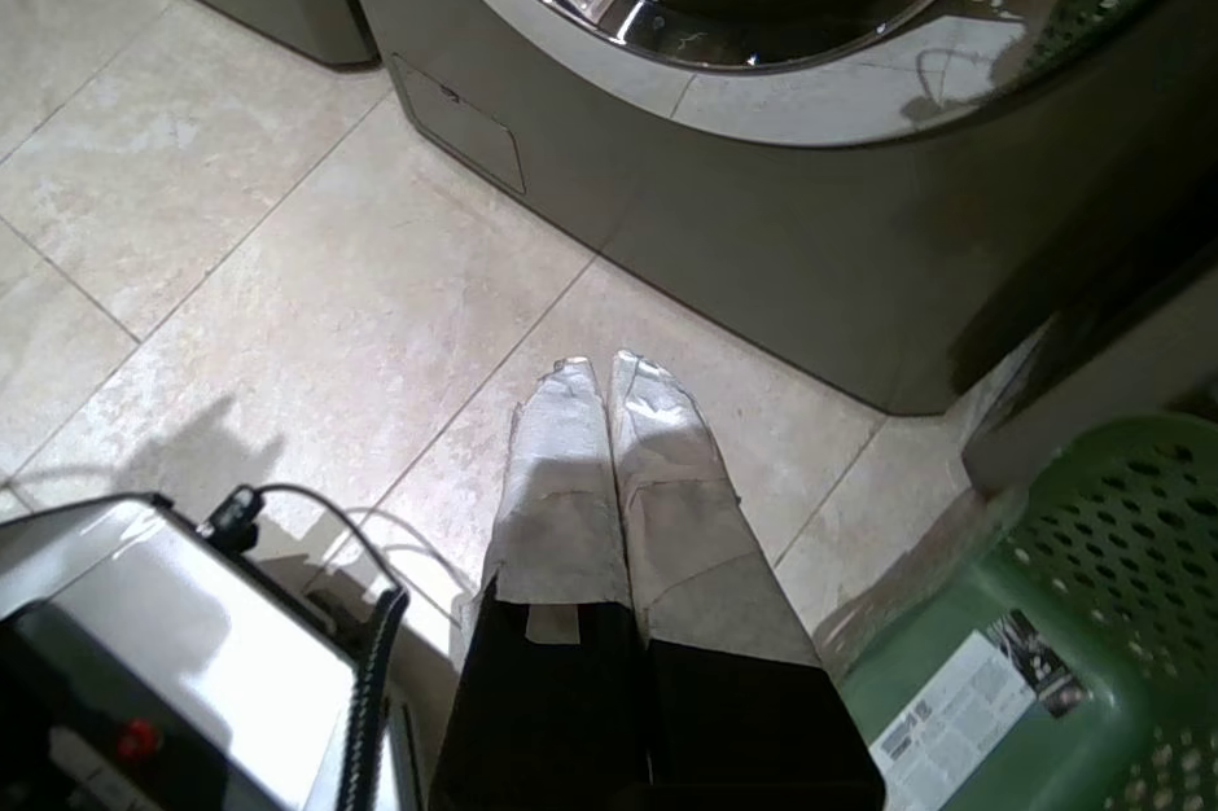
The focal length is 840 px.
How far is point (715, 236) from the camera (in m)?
0.713
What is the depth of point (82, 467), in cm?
89.9
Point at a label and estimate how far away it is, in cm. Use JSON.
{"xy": [930, 746], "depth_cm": 71.9}
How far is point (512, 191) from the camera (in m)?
0.905
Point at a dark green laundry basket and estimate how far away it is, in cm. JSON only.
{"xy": [1173, 562], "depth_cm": 58.1}
